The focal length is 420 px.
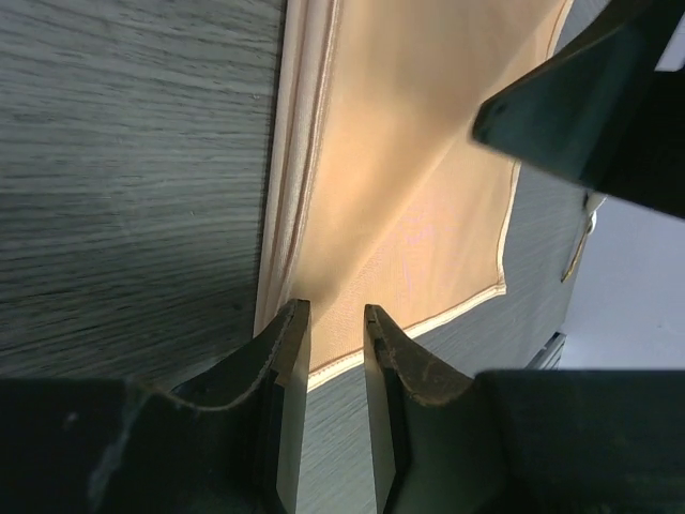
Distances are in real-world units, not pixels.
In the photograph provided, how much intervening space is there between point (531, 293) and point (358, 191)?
0.37m

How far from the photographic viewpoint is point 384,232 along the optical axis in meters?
0.19

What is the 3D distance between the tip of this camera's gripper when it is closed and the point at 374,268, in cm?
4.5

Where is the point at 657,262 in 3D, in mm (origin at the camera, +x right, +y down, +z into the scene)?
(502, 6, 664)

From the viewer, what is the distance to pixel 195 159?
10.9 centimetres

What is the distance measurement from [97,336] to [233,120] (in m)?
0.07

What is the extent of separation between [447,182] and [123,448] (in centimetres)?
21.2

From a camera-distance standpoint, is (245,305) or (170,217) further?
(245,305)

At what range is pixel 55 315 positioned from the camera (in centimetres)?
9.2

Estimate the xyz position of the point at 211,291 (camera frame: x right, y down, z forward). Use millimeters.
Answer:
(-39, 10, 124)

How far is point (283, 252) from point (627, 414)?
11.5 cm

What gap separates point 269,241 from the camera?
0.14 metres

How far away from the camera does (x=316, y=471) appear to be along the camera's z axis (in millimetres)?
198

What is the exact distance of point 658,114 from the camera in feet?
0.52

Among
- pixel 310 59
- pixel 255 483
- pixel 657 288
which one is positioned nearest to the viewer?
pixel 255 483

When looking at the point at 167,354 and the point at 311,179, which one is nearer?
the point at 167,354

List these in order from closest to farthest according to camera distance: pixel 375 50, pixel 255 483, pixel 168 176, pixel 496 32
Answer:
pixel 255 483, pixel 168 176, pixel 375 50, pixel 496 32

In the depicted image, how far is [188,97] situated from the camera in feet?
0.34

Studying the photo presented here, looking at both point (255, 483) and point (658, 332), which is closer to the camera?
point (255, 483)

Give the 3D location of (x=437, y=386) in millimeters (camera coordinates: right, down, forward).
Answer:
(17, 23, 76)

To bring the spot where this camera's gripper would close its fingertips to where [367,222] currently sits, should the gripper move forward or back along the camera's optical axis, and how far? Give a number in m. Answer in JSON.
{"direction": "forward", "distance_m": 0.027}

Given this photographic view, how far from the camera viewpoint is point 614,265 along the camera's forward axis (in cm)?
70.2

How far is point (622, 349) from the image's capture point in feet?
2.38

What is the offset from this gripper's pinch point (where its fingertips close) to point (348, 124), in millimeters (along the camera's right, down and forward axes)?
(5, -67, 2)

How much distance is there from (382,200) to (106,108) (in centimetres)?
11.3

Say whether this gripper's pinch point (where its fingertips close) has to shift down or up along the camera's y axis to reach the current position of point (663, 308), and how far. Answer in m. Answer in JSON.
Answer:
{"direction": "down", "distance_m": 0.062}

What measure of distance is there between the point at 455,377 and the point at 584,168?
0.399 feet
